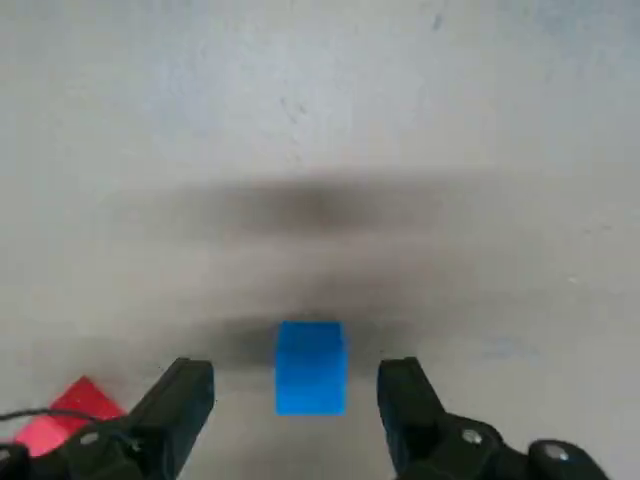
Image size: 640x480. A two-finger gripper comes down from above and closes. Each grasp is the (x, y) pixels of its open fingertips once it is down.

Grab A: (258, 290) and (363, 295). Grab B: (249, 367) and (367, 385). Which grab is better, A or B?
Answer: B

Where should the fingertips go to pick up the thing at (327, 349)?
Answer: [[260, 356], [361, 356]]

